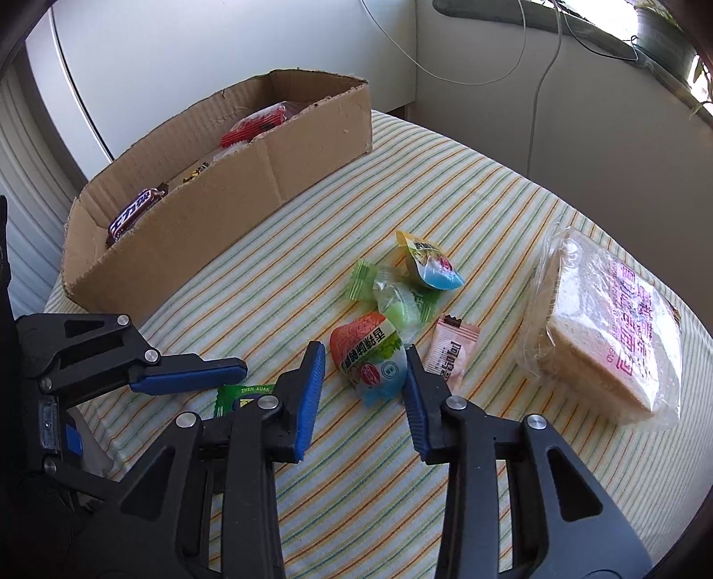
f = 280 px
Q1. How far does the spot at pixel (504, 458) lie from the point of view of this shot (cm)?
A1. Maybe 6.3 cm.

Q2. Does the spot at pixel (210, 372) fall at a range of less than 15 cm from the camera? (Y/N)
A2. Y

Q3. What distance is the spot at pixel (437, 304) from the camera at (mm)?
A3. It's 138 mm away.

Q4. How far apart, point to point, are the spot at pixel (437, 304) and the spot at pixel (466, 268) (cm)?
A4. approx 3.0 cm

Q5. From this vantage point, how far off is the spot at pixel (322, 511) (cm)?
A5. Its depth is about 8.7 cm.

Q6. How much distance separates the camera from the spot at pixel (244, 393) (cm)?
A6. It's 11.8 cm away.

